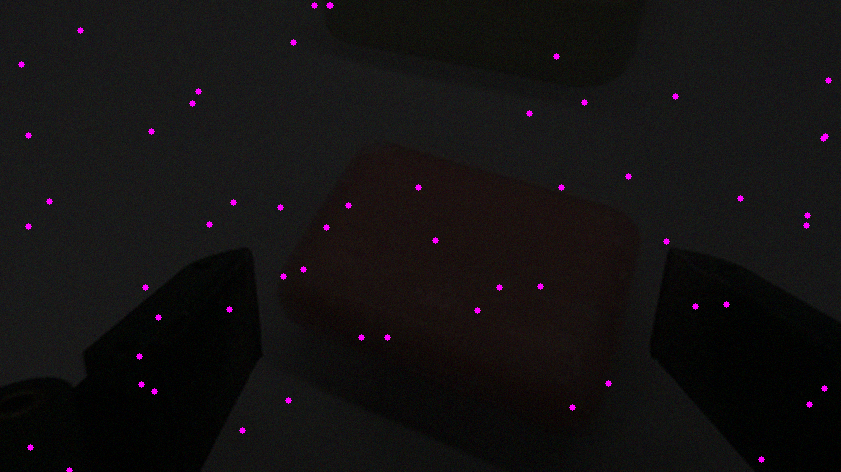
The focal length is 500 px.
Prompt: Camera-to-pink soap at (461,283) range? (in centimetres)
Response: 11.2 cm.

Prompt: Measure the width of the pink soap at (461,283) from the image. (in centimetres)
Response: 7.5 cm.

